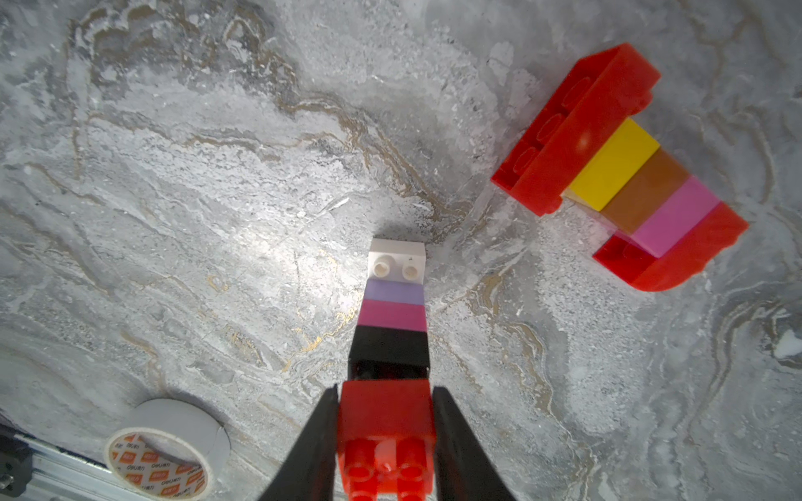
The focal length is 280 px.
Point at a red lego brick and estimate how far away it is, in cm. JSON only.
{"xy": [602, 92], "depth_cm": 10.9}
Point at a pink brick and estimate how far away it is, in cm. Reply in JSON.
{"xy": [691, 202], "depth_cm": 12.2}
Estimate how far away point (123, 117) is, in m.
0.150
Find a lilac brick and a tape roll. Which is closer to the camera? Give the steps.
Lilac brick: pixel (388, 291), depth ≈ 14.5 cm
Tape roll: pixel (165, 425), depth ≈ 21.2 cm
Compare the depths: 14.5 < 21.2
Closer: lilac brick
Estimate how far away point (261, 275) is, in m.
0.181
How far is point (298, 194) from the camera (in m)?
0.161
